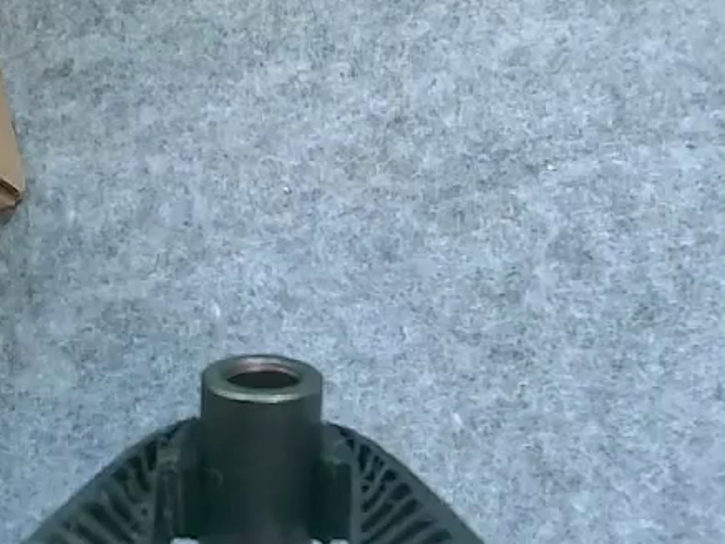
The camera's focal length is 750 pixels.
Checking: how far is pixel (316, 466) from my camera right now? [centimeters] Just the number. 12
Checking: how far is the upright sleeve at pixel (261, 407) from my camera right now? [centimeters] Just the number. 11
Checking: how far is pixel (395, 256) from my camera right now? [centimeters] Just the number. 18
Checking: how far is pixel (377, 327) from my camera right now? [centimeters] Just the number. 18
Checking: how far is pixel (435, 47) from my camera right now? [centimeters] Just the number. 19
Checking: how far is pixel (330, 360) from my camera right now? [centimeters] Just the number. 18
